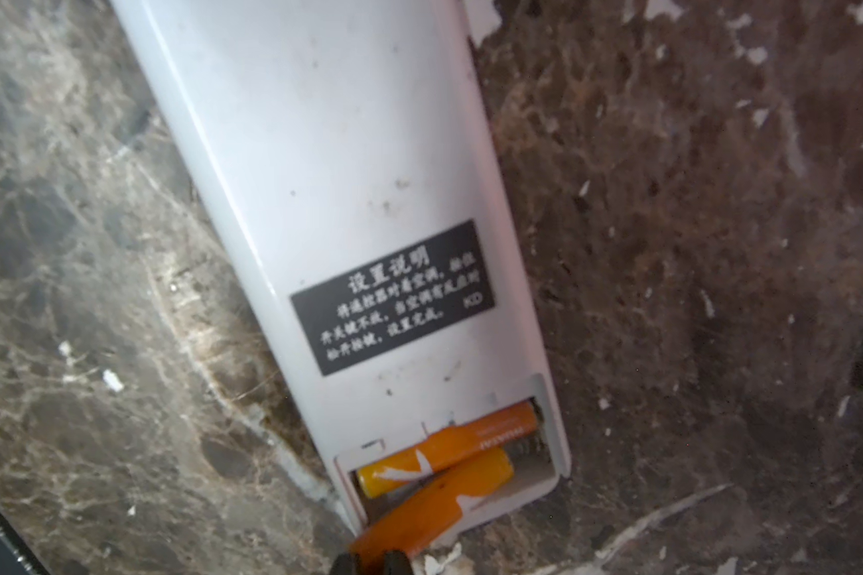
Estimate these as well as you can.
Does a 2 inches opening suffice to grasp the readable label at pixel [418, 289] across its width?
yes

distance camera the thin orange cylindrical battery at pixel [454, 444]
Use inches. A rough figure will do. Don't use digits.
four inches

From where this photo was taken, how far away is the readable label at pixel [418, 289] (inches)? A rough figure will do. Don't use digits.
three inches

